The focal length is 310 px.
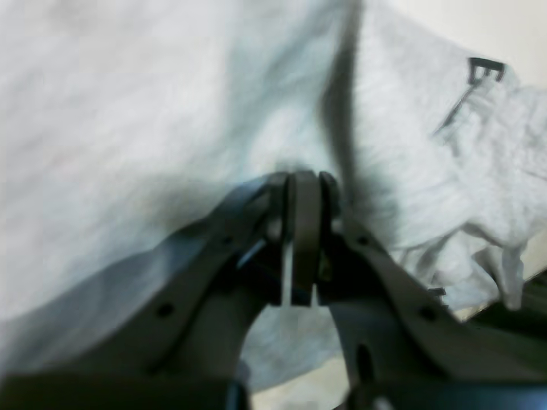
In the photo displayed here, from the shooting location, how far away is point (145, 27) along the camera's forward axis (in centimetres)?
9.9

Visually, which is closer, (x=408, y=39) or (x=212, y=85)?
(x=212, y=85)

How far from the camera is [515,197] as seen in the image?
236 mm

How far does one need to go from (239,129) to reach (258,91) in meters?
0.017

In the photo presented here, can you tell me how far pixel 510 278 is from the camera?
0.319 metres

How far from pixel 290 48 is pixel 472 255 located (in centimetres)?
25.1

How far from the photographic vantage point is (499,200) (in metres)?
0.224

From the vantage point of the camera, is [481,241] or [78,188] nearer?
[78,188]

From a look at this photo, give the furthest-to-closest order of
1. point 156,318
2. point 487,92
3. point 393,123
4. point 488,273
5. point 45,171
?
point 488,273 → point 487,92 → point 393,123 → point 45,171 → point 156,318

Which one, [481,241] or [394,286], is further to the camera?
[481,241]

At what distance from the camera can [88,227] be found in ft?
0.332

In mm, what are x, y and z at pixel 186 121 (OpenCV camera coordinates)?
(-29, -29, 109)

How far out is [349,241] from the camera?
0.084 meters

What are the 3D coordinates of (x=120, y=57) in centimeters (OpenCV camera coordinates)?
(-4.5, -4.4, 9.7)

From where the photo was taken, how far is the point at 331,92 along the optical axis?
0.453 ft

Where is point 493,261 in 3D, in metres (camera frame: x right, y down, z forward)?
(0.214, 0.055, 0.280)

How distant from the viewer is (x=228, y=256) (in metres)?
0.082

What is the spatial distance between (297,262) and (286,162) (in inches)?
2.19

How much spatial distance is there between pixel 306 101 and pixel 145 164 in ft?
0.230

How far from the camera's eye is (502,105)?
0.202 metres

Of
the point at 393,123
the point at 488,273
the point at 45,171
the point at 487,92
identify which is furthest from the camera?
the point at 488,273

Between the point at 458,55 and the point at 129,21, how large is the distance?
197 mm

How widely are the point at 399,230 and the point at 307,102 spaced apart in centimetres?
7.8
